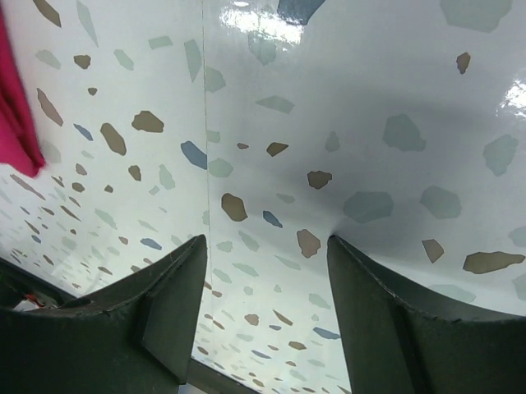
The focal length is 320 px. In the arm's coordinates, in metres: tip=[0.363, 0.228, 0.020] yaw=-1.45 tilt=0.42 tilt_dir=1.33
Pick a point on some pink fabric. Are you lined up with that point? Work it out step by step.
Pink fabric: at (19, 143)
Where the gripper would land: (275, 224)
Offset right in the picture ≈ -0.163 m
Offset up in the picture ≈ 0.013 m
Picture right, in the arm's axes = (cos(yaw), sin(yaw)) = (cos(-1.45), sin(-1.45)) = (0.121, -0.993)
Picture up, in the arm's axes = (-sin(yaw), cos(yaw)) = (0.993, 0.121)
Move = offset right * picture right + offset up * picture up = -0.163 * (0.121, -0.993) + 0.013 * (0.993, 0.121) = (-0.007, 0.163) m
Goal = tip + move = (0.363, 0.228) + (-0.007, 0.163) = (0.356, 0.391) m
Length of the move = sqrt((-0.007)^2 + 0.163^2) = 0.163 m
Lined up (within 0.02 m)? 0.163 >= 0.02, so no
